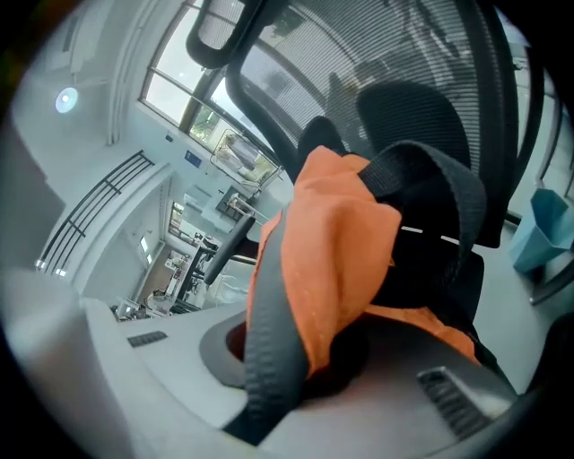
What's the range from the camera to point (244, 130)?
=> It's roughly 2.53 metres from the lens.
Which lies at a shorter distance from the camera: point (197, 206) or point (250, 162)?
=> Point (250, 162), it seems.
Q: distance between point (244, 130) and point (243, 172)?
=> Roughly 1.06 metres.
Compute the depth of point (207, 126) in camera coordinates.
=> Depth: 2.45 metres.
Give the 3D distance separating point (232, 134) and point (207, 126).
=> 0.88 metres
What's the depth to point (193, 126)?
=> It's about 2.42 metres away.
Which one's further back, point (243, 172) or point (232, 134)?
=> Point (243, 172).
